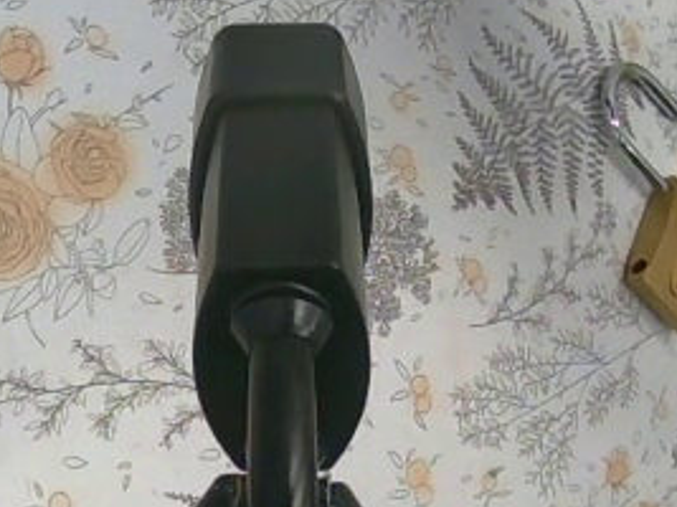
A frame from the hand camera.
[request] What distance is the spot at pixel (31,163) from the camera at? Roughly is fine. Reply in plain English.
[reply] It's roughly 327 mm from the lens.
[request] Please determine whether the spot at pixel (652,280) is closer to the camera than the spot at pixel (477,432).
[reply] No.
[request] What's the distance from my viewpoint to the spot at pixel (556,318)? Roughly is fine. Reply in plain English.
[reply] Roughly 475 mm from the viewpoint.
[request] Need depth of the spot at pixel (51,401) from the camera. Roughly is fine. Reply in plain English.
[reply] Its depth is about 318 mm.
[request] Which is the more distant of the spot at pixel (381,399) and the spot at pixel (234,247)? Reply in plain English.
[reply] Probably the spot at pixel (381,399).
